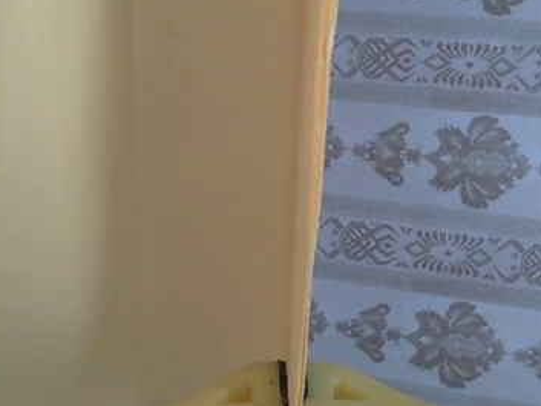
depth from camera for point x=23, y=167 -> 19cm
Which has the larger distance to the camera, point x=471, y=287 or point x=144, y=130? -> point x=471, y=287
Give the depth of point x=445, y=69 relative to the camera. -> 43cm
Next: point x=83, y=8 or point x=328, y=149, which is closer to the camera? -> point x=83, y=8
